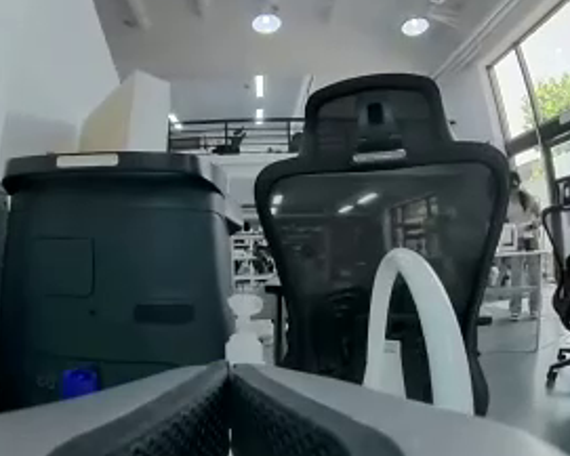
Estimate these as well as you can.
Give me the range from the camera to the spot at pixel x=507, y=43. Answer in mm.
About 4886 mm

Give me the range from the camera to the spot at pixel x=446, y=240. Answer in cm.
About 62.4 cm

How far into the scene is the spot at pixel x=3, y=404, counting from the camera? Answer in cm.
About 49.9 cm

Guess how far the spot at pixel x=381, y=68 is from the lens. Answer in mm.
About 6647 mm

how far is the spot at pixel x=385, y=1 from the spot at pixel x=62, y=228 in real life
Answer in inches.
About 270.8 in

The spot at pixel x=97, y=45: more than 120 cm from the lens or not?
Yes

